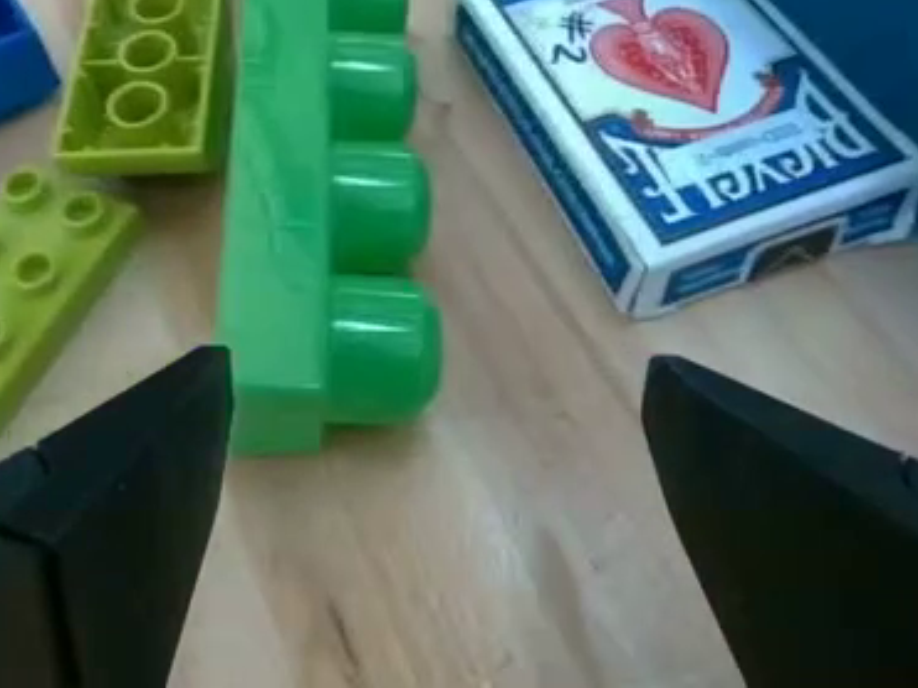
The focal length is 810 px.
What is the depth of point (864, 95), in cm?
17.2
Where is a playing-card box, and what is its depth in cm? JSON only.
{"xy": [728, 169], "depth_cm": 16.3}
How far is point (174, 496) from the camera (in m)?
0.084
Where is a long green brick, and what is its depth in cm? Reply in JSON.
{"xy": [327, 320], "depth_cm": 13.6}
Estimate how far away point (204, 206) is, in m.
0.187
